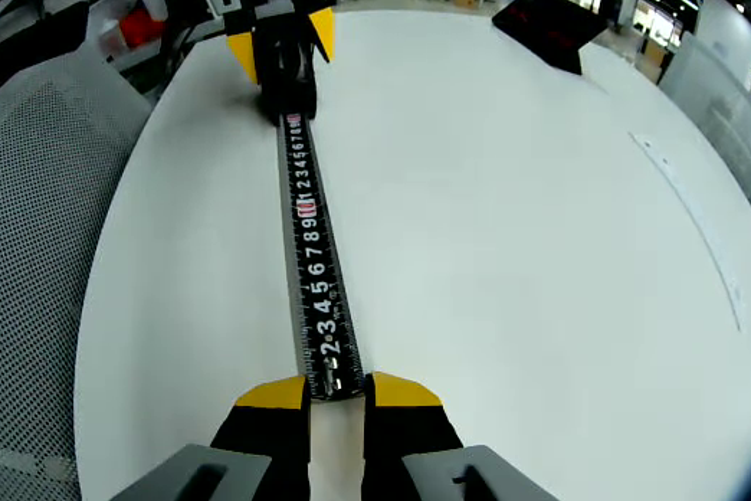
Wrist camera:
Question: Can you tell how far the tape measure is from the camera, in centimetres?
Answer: 11.6

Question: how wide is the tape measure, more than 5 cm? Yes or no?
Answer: no

